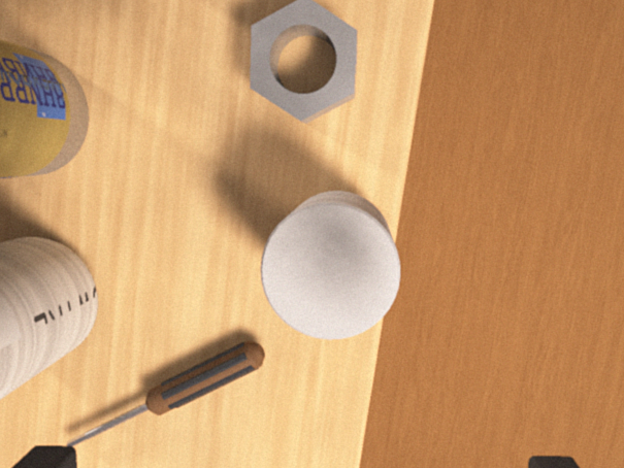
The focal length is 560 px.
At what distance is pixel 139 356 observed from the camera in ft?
0.814

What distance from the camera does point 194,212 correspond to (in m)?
0.236

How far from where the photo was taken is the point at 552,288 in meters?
0.892

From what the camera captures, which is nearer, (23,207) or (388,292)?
(388,292)

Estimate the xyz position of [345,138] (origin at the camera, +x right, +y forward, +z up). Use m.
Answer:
(0.014, 0.226, 0.039)

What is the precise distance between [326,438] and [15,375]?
0.126 meters

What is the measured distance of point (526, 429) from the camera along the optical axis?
3.056 feet

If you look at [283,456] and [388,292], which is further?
[283,456]

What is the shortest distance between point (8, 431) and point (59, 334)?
8.2cm

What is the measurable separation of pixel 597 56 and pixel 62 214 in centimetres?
84.7

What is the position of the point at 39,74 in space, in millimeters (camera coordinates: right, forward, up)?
(-97, 204, 57)

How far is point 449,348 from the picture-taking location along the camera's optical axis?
36.34 inches

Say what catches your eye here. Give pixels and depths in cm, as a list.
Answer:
- nut [289, 30]: 20.6 cm
- screwdriver [190, 385]: 23.4 cm
- cylinder [331, 266]: 18.0 cm

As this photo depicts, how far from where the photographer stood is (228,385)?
0.246 metres

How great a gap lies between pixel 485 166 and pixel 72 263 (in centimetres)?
75.2

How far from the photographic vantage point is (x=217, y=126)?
0.230 m

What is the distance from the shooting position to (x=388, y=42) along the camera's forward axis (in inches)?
8.61
